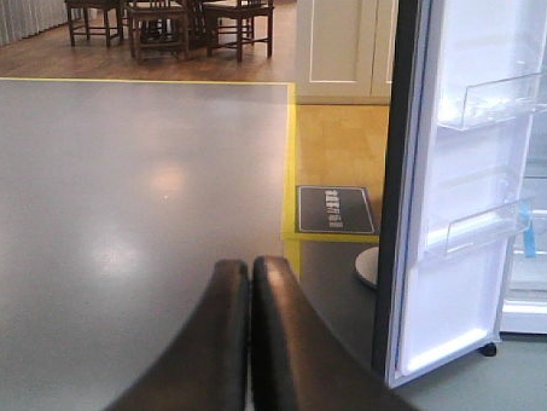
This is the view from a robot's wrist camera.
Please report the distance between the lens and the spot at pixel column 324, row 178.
Approx. 2.6 m.
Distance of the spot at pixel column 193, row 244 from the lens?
Approx. 2.1 m.
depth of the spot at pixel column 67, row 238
Approx. 2.1 m.
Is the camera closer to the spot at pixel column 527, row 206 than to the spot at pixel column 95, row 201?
Yes.
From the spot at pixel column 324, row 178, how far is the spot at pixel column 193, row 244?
Approx. 0.8 m.
